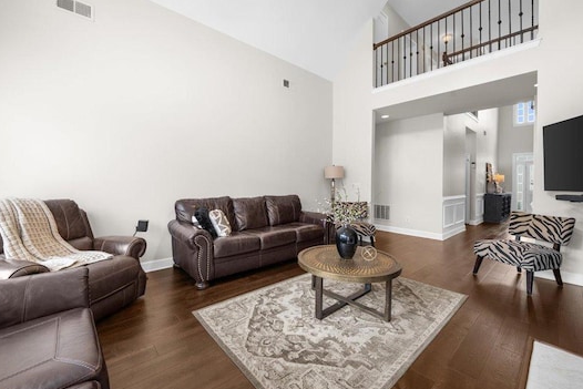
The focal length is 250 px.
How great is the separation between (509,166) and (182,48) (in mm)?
10552

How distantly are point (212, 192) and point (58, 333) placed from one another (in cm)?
278

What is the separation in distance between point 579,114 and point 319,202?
393 centimetres

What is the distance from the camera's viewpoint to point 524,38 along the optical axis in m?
6.21

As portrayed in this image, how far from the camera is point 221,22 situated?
3.69 metres

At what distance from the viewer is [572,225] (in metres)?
2.86

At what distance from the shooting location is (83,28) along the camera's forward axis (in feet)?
9.13

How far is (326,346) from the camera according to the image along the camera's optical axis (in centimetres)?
186

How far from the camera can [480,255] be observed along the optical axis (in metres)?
3.14

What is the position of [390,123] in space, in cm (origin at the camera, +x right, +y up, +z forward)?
(231, 168, 586)

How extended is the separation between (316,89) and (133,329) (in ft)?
16.3

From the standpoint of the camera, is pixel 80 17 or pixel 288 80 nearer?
pixel 80 17

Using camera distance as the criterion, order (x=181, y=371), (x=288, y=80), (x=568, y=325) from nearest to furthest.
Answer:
(x=181, y=371), (x=568, y=325), (x=288, y=80)

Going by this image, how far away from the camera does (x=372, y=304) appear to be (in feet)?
8.06

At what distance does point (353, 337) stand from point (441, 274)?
192cm

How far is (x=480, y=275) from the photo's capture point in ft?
10.6

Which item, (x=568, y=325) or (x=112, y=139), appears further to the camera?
(x=112, y=139)

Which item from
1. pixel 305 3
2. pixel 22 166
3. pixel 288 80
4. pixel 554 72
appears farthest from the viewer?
pixel 288 80

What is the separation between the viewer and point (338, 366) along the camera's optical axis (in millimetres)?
1673

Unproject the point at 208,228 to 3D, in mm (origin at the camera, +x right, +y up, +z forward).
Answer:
(-1034, -416, 3220)

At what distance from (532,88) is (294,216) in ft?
13.3

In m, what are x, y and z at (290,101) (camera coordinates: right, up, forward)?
(-0.01, 1.83, 4.86)

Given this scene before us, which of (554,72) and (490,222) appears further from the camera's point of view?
(490,222)
